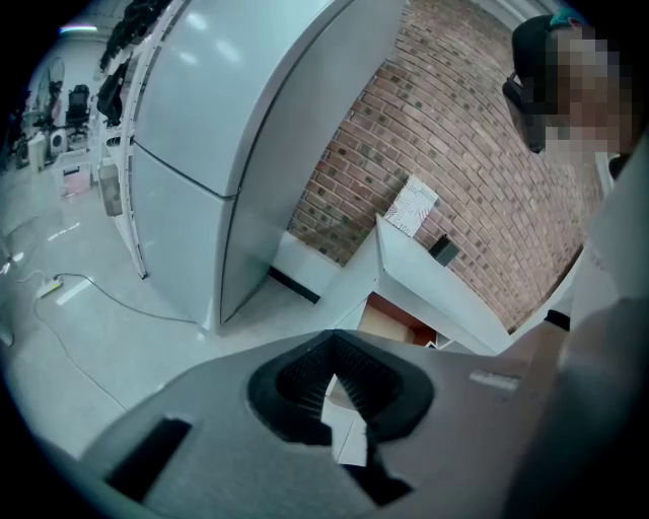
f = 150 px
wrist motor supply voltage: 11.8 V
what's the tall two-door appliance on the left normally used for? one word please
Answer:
refrigeration
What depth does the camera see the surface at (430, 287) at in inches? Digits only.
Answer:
12.7
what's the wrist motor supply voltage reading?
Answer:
11.8 volts
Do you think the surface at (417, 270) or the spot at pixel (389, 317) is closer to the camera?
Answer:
surface at (417, 270)
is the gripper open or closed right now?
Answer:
it looks open, with a gap between its black fingers.
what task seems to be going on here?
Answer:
it's hard to say for sure, but the gripper seems to be working around a white cabinet with an open compartment.
